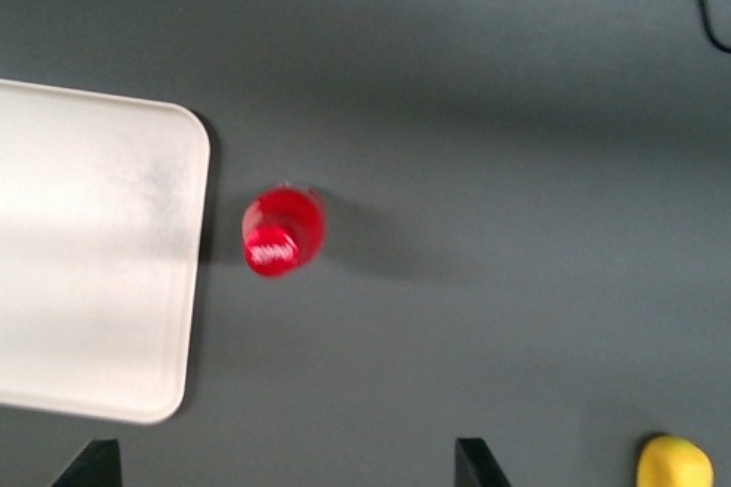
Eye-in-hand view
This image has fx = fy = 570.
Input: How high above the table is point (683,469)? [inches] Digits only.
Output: 1.2
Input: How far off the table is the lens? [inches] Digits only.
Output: 17.7
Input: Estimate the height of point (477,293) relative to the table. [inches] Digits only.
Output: 0.0
